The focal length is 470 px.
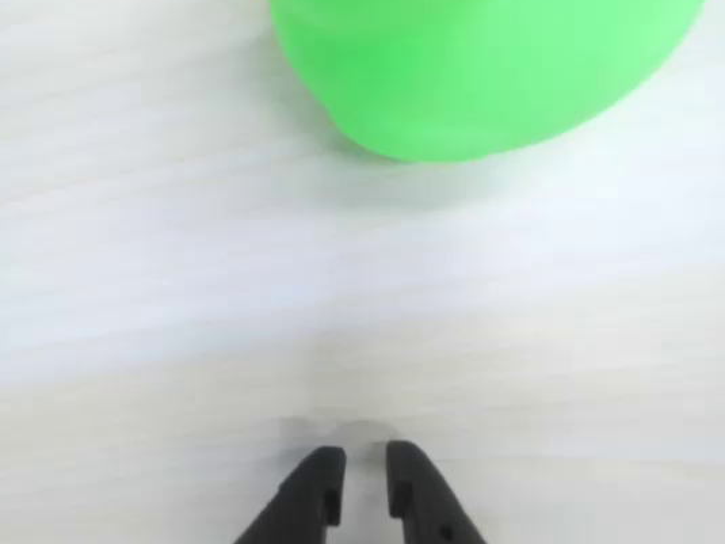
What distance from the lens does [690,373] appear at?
0.117 m

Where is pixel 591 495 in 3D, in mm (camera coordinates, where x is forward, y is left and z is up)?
(115, -53, -53)

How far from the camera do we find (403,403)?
11.9 cm

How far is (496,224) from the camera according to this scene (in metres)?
0.122

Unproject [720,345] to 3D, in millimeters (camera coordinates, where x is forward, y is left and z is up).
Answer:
(117, -81, -17)

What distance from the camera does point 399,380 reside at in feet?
0.391

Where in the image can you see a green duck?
(485, 54)

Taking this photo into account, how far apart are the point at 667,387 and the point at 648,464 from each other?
1.8 centimetres

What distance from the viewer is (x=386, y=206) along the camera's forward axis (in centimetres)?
12.4

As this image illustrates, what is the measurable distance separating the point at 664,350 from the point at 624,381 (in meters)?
0.011

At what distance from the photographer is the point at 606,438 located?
0.116 m

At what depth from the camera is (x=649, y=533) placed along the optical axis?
113mm

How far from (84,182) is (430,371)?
109 mm

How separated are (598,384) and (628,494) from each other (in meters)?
0.026

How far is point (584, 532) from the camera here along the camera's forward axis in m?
0.114
